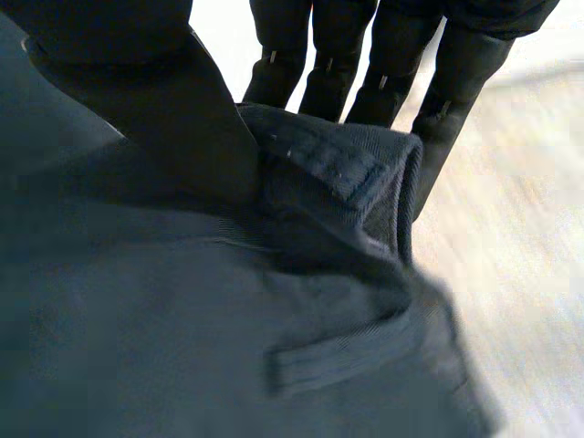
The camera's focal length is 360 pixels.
### Report the depth value at the spot at [538, 84]. A rough figure will do.
Approximately 76 centimetres.

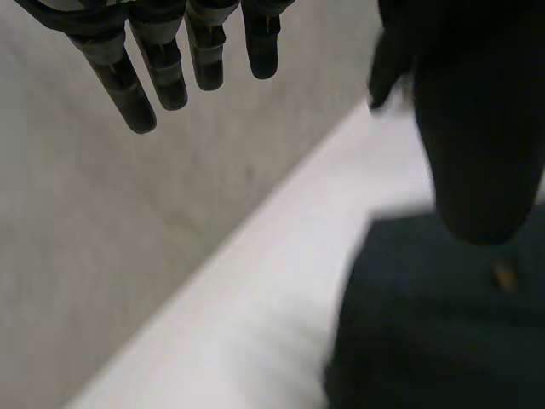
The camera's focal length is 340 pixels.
### Report the depth value at the spot at [52, 227]. A rough figure will do.
Approximately 53 centimetres.

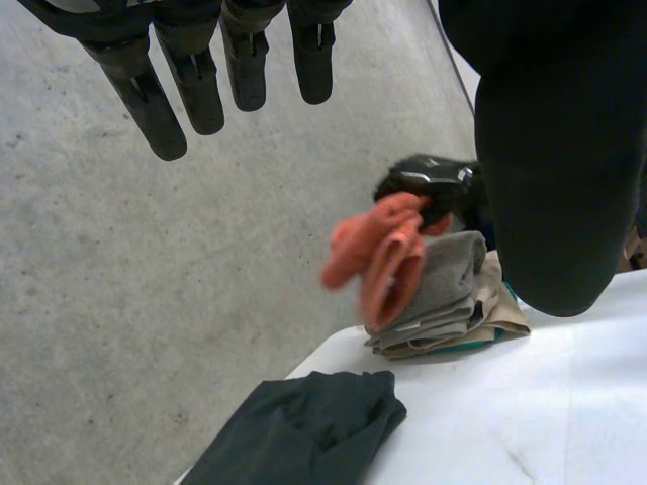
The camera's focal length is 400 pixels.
### Report the depth value at the spot at [434, 87]. A rough figure will do.
Approximately 212 centimetres.

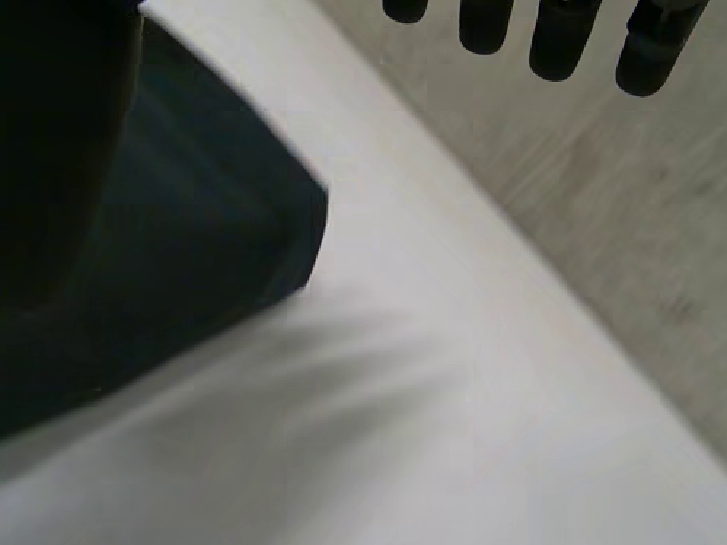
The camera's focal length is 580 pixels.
### Report the depth value at the spot at [15, 480]. A rough figure will do.
Approximately 17 centimetres.

